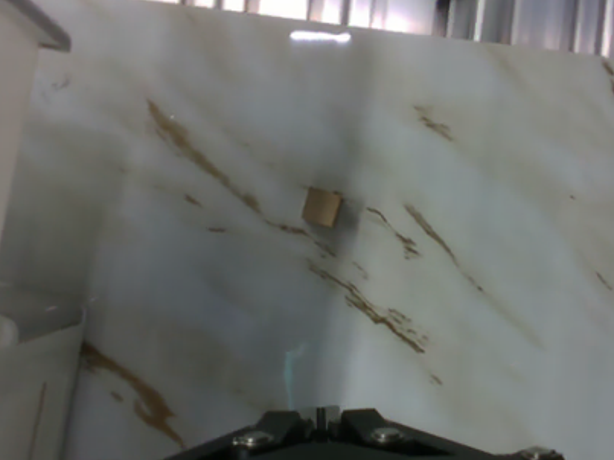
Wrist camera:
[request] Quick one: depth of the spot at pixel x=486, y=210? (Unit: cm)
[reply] About 42.2 centimetres.
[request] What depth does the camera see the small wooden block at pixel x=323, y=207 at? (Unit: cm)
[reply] About 42.5 centimetres.
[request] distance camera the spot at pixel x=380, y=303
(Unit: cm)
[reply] About 42.3 centimetres.
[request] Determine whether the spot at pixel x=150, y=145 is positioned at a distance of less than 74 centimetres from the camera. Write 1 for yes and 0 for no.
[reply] 1
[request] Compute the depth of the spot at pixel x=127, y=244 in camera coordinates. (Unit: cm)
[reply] About 43.2 centimetres.
